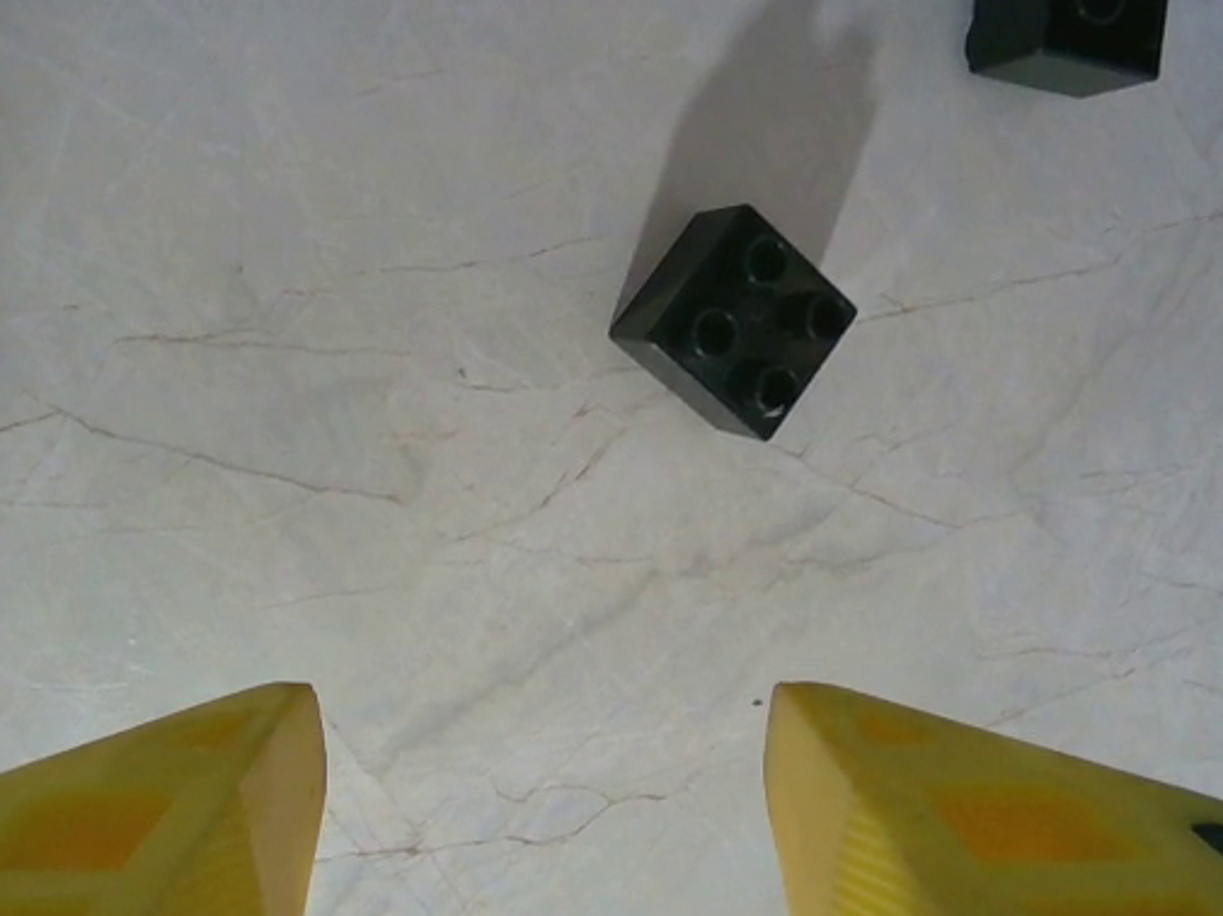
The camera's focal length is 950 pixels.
How far should the jaws open to grab the black brick at [737, 318]?
36 millimeters
Tell me the distance from the viewpoint to the black brick at [737, 318].
171 millimeters
Compute the depth of the table at [139, 277] in camera coordinates.
159 millimeters
